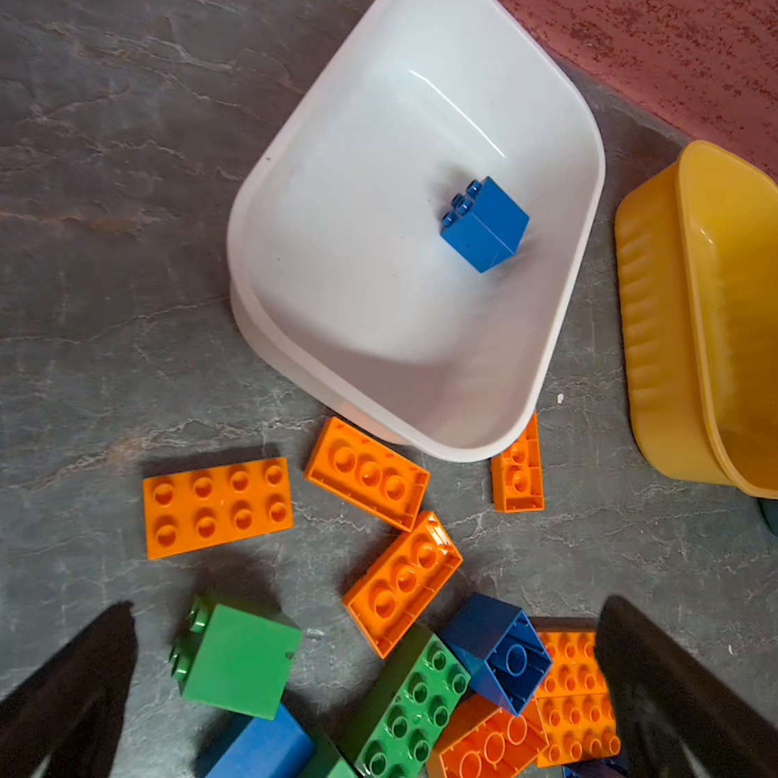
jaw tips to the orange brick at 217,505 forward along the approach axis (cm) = 10.1
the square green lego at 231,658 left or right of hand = left
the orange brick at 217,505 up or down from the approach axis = down
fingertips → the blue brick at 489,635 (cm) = 16.7
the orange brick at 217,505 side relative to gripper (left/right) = left
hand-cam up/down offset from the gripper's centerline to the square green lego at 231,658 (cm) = down: 9.2
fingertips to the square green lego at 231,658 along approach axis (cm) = 5.4
